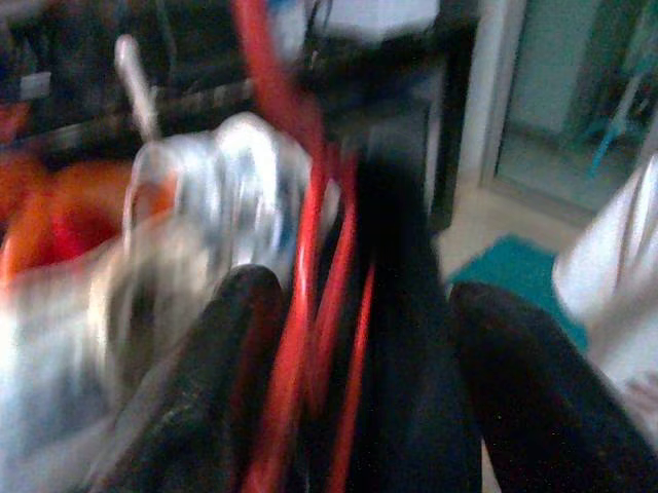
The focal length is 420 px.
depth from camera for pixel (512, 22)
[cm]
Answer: I'd estimate 100.5 centimeters.
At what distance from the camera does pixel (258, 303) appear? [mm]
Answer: Around 81 millimeters.
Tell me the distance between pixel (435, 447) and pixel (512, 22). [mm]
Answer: Roughly 1172 millimeters.
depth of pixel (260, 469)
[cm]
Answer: Depth: 6.7 centimeters.
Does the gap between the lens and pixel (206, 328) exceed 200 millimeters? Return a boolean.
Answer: False
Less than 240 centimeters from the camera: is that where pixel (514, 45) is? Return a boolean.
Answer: True
